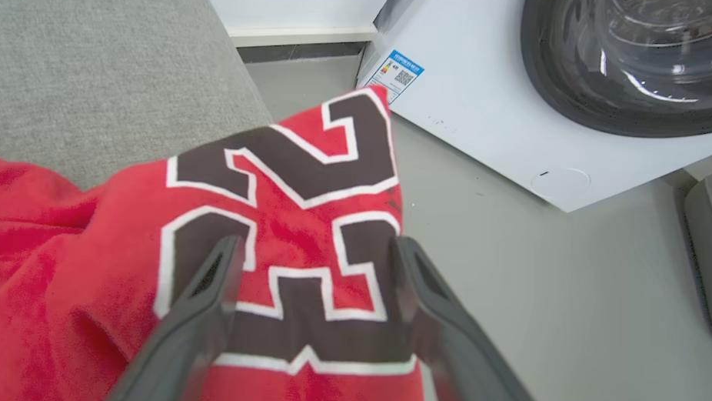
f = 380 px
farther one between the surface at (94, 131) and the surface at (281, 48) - The surface at (281, 48)
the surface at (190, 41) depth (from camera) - 206 millimetres
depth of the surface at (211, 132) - 182 millimetres
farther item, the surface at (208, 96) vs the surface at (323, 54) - The surface at (323, 54)
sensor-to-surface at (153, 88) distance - 176 millimetres
